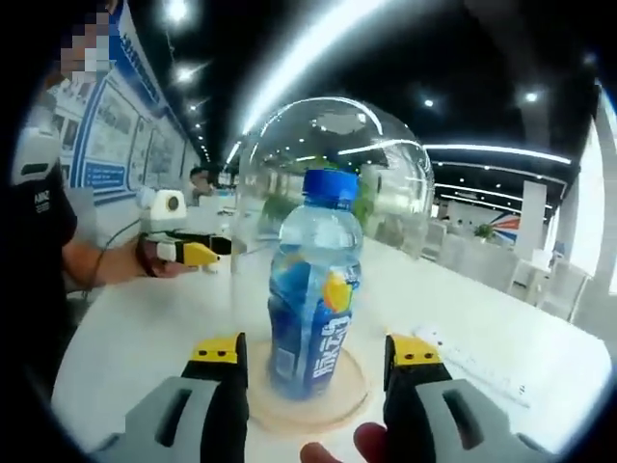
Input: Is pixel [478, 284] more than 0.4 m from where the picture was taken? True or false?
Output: true
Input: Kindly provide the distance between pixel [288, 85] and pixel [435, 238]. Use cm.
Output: ~319.5 cm
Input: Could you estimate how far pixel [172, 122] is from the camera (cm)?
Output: ~298.7 cm
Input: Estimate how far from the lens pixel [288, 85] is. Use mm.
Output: ~2577 mm
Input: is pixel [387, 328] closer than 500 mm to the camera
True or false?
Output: true
